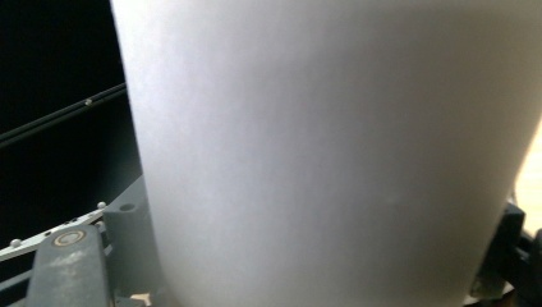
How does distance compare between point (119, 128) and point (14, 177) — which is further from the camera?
point (119, 128)

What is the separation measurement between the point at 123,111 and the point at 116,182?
0.969 ft

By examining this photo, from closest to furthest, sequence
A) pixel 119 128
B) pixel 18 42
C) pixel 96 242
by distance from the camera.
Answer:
pixel 96 242 → pixel 18 42 → pixel 119 128

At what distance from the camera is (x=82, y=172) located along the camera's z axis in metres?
1.056

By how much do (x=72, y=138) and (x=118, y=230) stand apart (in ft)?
3.941

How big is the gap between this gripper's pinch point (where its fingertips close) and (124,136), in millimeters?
1225

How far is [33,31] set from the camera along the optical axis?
3.036 ft

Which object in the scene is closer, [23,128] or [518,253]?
[518,253]

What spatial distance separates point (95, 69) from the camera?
3.519 ft

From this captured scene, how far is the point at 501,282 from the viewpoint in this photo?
0.243 ft

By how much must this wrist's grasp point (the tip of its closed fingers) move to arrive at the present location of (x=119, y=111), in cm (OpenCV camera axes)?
(-64.1, -17.9, 104.5)

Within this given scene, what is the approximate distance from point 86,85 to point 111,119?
15.6cm

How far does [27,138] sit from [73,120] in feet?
0.491

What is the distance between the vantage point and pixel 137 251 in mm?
73

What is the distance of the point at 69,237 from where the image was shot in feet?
0.225

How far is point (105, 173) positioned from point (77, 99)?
0.984 ft

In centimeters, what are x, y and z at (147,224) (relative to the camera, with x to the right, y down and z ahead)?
(-3.2, 1.8, 7.2)

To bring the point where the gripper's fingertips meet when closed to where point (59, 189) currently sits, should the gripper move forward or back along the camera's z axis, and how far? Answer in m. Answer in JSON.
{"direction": "forward", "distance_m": 0.890}

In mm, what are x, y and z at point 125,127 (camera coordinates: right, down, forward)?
(-611, -109, 1170)

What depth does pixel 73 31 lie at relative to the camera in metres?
1.004

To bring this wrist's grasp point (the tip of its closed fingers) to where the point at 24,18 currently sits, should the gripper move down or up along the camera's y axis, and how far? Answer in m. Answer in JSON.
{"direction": "up", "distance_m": 0.447}

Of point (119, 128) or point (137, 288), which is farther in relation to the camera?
point (119, 128)

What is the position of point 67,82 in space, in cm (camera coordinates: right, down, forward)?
(-74.6, -25.9, 101.1)

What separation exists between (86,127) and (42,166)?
0.656ft

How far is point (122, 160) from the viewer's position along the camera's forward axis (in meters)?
1.150

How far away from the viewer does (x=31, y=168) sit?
37.43 inches

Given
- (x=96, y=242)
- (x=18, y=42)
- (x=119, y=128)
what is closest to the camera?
(x=96, y=242)
